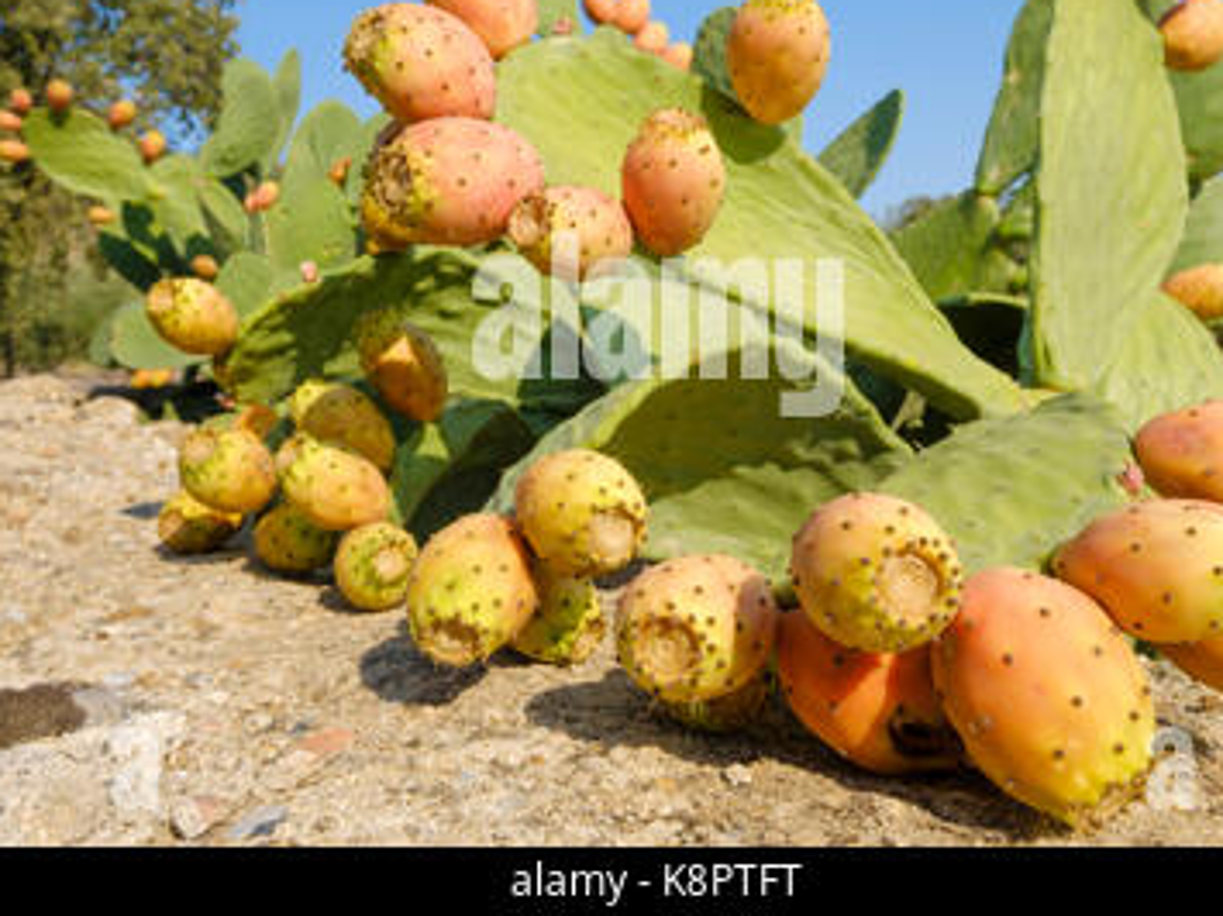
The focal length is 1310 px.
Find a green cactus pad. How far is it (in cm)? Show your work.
Location: (752, 215)
Opposite edges: (525, 49), (1021, 401)
Size in pixels = √((1021 − 525)² + (401 − 49)²) = 608 px
Actual size ≈ 26.9 cm
Depth = focal length × actual size ÷ size in pixels = 1310 × 26.9 ÷ 608 = 58.0 cm
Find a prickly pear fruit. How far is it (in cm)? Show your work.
Location: (1045, 693)
Opposite edges: (973, 576), (1114, 807)
Size in pixels = √((1114 − 973)² + (807 − 576)²) = 271 px
Actual size ≈ 7.3 cm
Depth = focal length × actual size ÷ size in pixels = 1310 × 7.3 ÷ 271 = 35.3 cm
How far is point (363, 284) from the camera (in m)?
0.638
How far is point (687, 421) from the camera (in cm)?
54.2
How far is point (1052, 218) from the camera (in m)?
0.567
